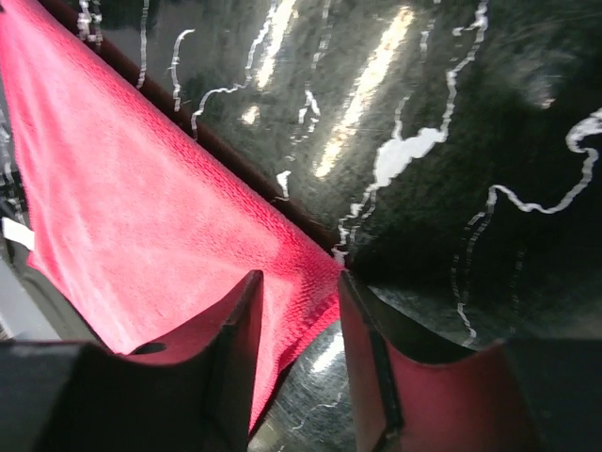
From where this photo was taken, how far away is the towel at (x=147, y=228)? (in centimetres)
Maybe 22.7 cm.
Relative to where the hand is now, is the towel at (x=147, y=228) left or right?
Left, judging by the image.
